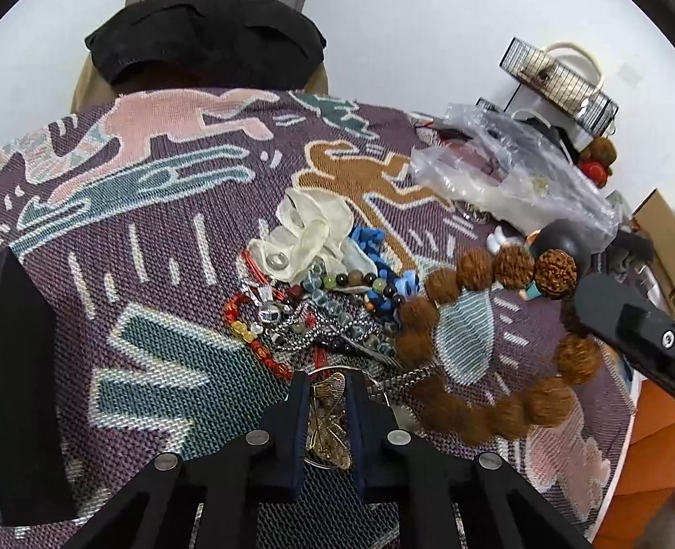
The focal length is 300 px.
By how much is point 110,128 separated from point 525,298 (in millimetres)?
458

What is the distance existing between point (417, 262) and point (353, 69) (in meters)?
1.159

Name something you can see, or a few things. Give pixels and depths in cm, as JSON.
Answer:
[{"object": "patterned tabletop", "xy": [138, 265], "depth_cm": 15.4}]

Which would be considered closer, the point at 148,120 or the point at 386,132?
the point at 148,120

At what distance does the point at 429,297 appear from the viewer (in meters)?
0.116

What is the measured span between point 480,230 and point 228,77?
492mm

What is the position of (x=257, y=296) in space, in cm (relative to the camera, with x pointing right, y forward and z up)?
(-4.4, 16.1, -1.2)

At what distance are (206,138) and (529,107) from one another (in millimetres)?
763

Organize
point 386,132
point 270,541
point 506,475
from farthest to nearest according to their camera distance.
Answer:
point 386,132, point 270,541, point 506,475

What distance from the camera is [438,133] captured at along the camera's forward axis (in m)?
0.454

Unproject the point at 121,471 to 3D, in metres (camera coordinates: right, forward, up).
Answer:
(-0.097, 0.086, -0.086)

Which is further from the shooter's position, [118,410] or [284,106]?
[284,106]

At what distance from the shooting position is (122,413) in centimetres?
10.3

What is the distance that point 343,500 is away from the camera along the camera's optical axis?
111mm

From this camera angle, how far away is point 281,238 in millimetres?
185

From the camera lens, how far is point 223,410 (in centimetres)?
12.3

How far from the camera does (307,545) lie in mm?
92

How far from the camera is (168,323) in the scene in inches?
5.50
